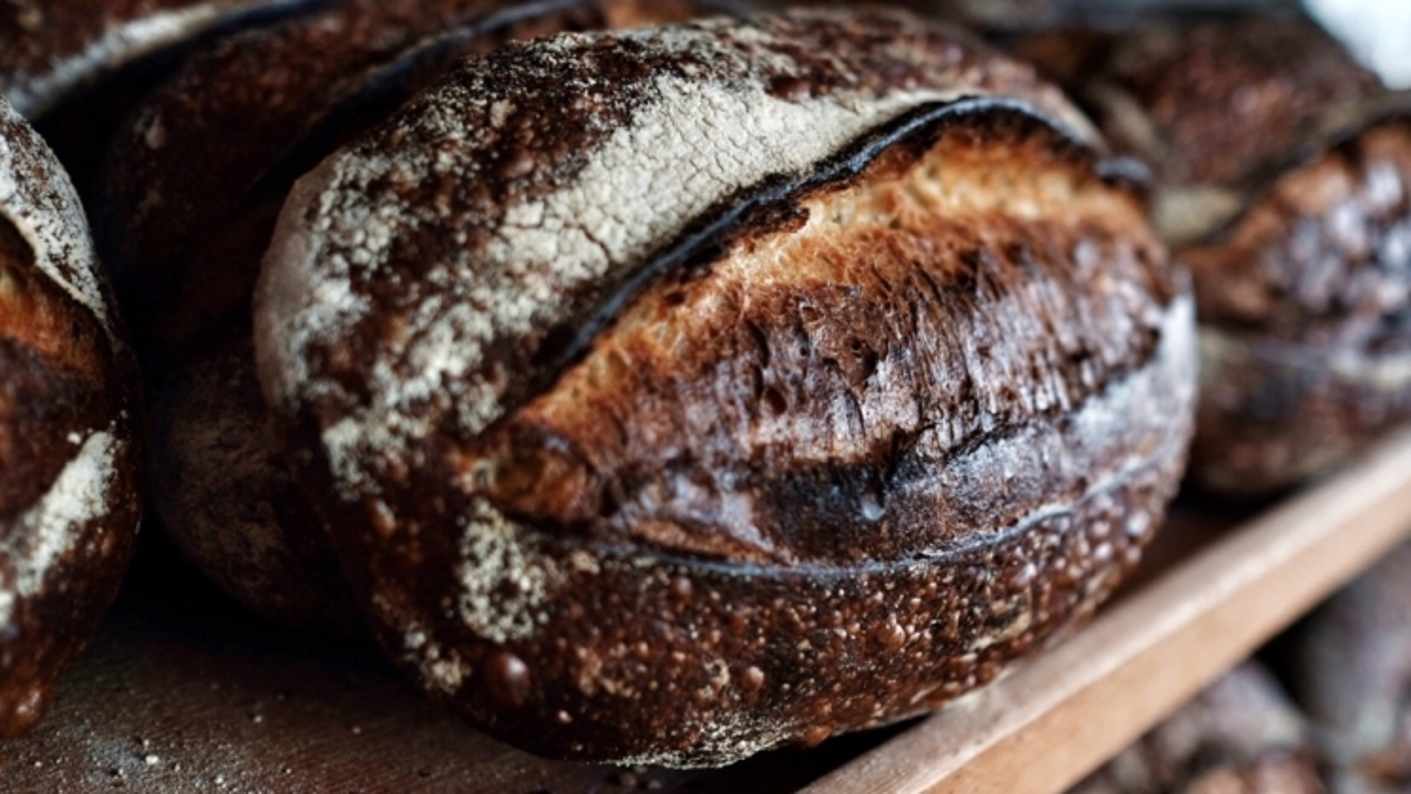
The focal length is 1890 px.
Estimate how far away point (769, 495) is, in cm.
46.7
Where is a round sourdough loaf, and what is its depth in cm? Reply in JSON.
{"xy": [726, 381], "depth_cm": 46.3}
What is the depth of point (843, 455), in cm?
47.6
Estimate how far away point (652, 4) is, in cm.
59.8
